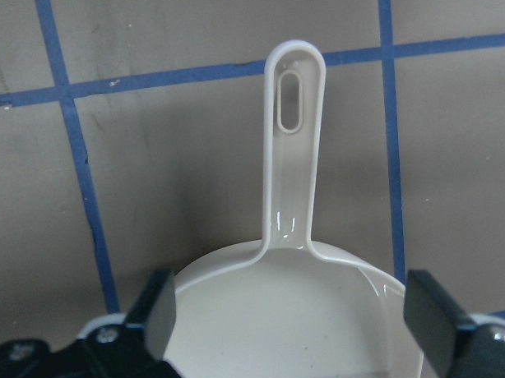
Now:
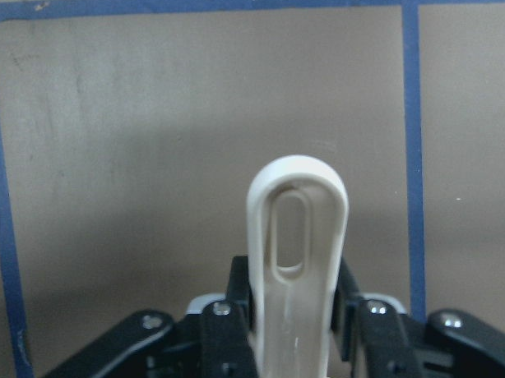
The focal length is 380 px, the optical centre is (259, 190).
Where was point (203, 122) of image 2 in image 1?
[239, 160]
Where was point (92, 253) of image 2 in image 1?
[165, 259]
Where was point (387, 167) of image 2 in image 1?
[374, 183]
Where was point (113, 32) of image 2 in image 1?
[169, 99]
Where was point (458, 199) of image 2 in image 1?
[426, 203]
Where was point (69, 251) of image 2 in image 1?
[148, 259]
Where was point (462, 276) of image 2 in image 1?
[430, 257]
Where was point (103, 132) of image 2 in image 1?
[166, 173]
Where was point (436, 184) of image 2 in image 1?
[410, 193]
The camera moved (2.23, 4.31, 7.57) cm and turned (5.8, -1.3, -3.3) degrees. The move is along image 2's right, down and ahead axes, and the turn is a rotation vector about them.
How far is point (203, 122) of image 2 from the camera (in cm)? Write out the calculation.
Match in image 1: (239, 160)
Lens distortion: small
Corrected for the turn = (239, 160) rotated by (-5.8, 1.3, 3.3) degrees = (248, 198)
Shift in y = 198 - 122 = 76 px
Pixels from centre = 198 - 190 = 8 px
Depth = (focal length * move down - pixels from centre * move ahead) / shift = (380 * 4.31 - 8 * 7.57) / 76 = (1637.8 - 60.56) / 76 = 1577.24 / 76 = 20.8 cm
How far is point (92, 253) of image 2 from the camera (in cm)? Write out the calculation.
Match in image 1: (165, 259)
Lens distortion: small
Corrected for the turn = (165, 259) rotated by (-5.8, 1.3, 3.3) degrees = (167, 294)
Shift in x = 167 - 92 = 75 px
Pixels from centre = 167 - 259 = -92 px
Depth = (focal length * move right - pixels from centre * move ahead) / shift = (380 * 2.23 - (-92) * 7.57) / 75 = (847.4 - (-696.44)) / 75 = 1543.84 / 75 = 20.6 cm
